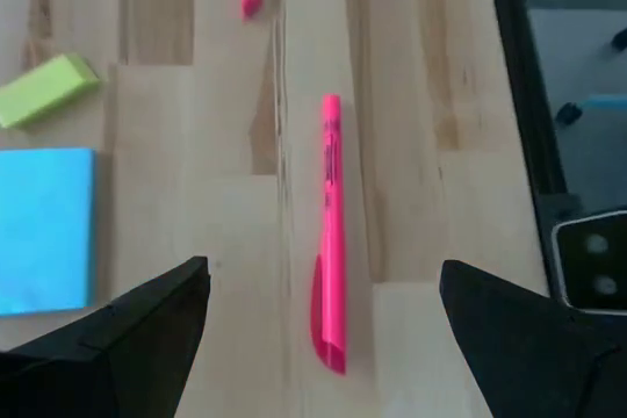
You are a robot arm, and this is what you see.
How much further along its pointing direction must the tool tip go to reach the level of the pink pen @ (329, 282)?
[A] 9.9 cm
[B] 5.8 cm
[B]

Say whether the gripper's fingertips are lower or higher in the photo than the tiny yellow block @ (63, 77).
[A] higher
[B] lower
[B]

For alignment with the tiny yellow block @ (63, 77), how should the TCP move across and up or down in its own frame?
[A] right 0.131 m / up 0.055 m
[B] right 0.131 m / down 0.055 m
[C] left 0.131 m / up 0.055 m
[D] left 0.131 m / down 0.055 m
[C]

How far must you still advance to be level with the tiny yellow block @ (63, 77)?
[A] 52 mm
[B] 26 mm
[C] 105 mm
[C]

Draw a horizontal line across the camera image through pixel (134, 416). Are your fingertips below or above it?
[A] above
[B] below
[A]

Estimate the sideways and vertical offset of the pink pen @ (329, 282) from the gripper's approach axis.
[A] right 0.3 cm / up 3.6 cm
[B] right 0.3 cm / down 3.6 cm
[B]

